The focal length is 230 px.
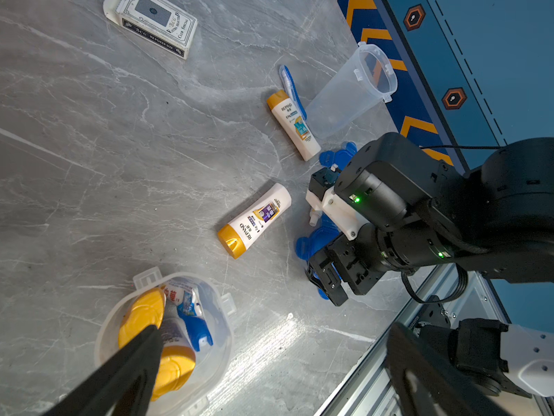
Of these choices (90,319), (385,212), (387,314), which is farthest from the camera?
(387,314)

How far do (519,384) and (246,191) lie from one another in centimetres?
42.1

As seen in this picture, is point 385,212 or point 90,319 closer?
point 385,212

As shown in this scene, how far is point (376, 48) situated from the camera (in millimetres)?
343

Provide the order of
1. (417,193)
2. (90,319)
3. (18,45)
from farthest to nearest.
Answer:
(18,45), (90,319), (417,193)

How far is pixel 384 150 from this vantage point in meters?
0.18

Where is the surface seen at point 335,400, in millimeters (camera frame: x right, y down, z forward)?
(86, 261, 342)

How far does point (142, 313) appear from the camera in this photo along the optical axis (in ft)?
0.52

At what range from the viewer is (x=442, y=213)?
0.17 metres

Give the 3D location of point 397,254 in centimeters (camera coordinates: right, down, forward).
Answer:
(12.3, 4.4, 23.8)

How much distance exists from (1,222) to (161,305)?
197mm

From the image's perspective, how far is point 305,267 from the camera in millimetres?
367

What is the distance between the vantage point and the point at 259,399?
293 mm

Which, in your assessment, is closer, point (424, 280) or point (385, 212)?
point (385, 212)

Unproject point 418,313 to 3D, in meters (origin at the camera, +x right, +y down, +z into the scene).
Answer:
(0.278, 0.193, 0.460)

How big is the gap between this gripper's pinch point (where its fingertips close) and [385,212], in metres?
0.15

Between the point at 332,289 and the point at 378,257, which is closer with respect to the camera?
the point at 378,257

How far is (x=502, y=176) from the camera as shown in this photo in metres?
0.16

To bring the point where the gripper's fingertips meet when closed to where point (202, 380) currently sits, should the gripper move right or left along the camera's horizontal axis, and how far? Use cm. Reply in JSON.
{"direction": "left", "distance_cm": 5.1}

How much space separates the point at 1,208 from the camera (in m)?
0.22

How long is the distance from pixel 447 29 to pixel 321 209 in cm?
50.3

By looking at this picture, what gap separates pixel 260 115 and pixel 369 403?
0.47 metres

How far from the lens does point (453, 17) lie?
480 millimetres

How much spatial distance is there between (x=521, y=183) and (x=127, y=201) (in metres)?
0.35

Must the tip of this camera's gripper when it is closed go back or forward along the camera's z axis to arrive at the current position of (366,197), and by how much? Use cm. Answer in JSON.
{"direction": "forward", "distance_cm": 10.1}

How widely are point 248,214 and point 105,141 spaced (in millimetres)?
189

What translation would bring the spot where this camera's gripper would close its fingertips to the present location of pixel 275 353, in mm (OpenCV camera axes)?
(-1, 134, 219)
